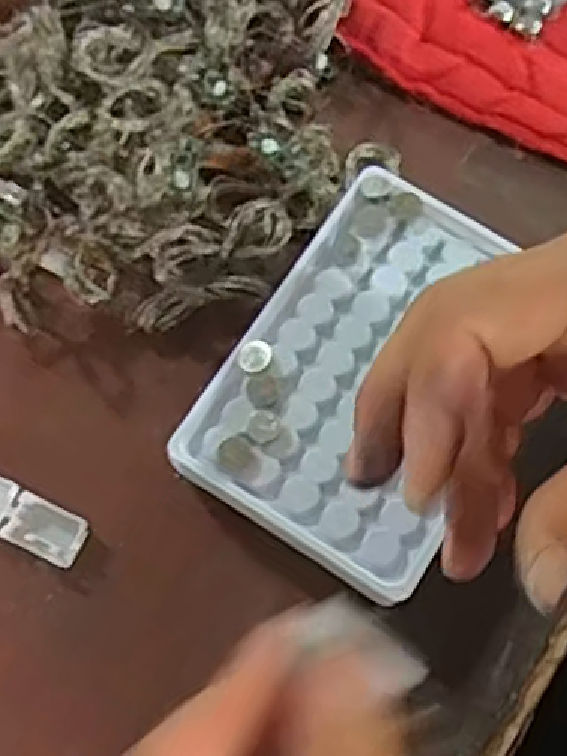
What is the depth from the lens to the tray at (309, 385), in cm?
31.4
